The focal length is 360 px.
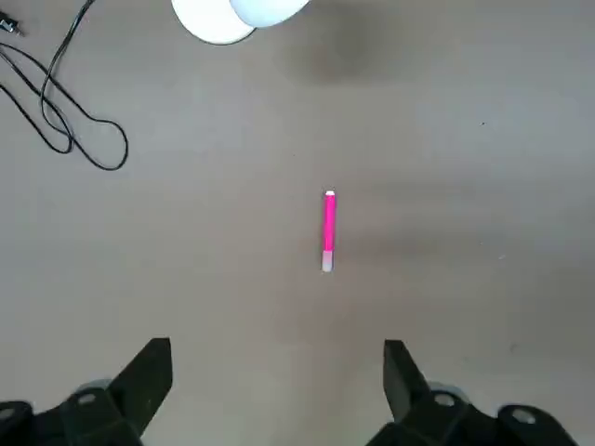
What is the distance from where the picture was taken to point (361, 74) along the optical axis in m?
0.545

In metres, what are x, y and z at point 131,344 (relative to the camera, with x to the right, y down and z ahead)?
(-0.297, 0.206, 0.636)

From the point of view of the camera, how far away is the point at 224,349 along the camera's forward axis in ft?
2.094

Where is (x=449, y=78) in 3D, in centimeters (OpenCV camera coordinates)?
(22.9, -22.8, 54.6)

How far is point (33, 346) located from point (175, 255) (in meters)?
0.315

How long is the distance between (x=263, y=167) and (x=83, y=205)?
30.3 cm

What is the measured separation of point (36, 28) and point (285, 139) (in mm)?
402

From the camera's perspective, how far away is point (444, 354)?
0.642 m

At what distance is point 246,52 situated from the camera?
1.764ft

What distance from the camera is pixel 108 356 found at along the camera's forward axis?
0.641 meters

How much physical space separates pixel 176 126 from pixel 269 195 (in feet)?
0.588

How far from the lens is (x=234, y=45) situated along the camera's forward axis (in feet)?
1.758

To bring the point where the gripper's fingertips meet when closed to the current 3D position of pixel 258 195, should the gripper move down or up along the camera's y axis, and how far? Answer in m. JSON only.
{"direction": "up", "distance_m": 0.103}

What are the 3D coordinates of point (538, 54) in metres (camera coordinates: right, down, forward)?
(0.361, -0.262, 0.539)

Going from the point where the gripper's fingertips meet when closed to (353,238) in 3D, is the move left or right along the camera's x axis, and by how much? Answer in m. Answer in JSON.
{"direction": "right", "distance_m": 0.098}

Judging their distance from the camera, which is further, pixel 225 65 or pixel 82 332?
pixel 82 332

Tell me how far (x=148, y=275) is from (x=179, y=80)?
321mm

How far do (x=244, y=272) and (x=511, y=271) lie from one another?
1.493 ft

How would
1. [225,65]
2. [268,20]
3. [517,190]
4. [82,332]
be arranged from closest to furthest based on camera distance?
[268,20], [225,65], [517,190], [82,332]

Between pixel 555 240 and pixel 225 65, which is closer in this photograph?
pixel 225 65

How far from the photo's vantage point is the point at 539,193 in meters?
0.583

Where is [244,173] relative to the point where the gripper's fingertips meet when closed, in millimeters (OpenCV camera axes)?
(-80, -138, 419)

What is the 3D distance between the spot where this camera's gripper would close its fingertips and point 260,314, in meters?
0.482

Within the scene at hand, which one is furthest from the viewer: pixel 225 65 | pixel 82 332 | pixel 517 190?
pixel 82 332

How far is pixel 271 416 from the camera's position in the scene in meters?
0.667

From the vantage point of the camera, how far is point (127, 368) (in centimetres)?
11.5
